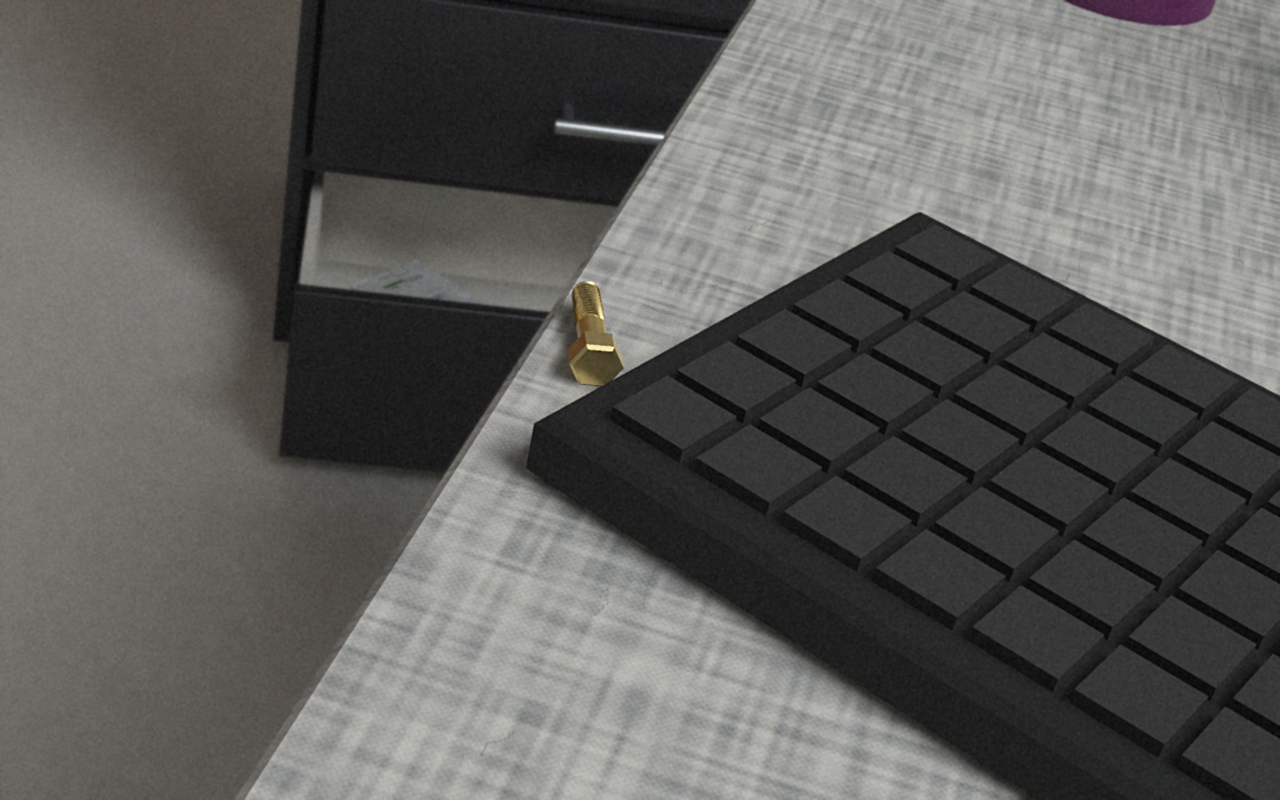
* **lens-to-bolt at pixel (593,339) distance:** 15.4 in
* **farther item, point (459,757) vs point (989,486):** point (989,486)
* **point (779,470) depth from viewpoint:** 13.9 in
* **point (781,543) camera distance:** 13.4 in
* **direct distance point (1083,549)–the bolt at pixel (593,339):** 4.0 in
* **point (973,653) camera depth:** 12.8 in
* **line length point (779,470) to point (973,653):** 1.9 in
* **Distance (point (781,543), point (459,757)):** 2.7 in
